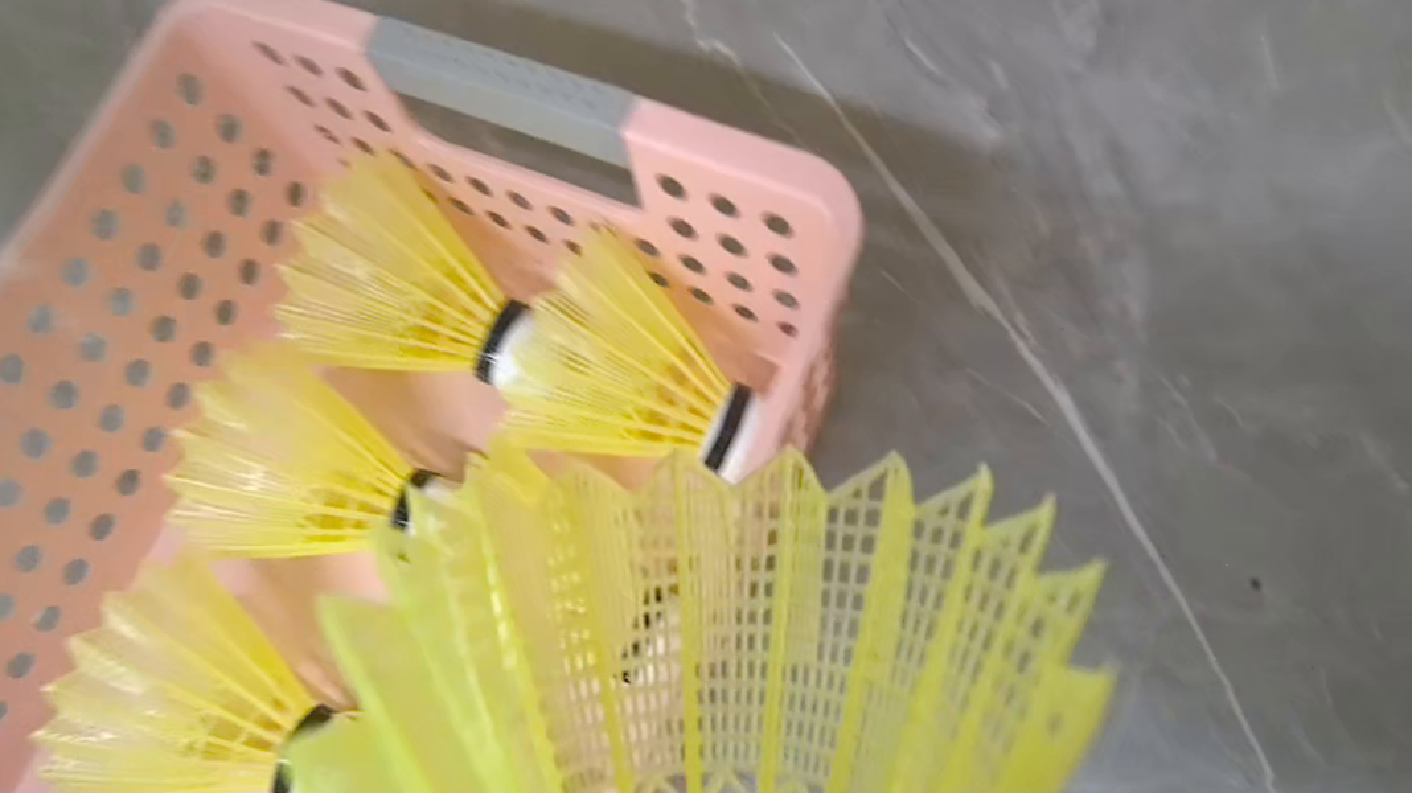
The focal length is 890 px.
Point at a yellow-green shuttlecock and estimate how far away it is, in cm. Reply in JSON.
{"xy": [184, 702], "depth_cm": 25.2}
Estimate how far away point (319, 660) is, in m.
0.275
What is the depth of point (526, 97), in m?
0.227
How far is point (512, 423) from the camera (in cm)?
25.5
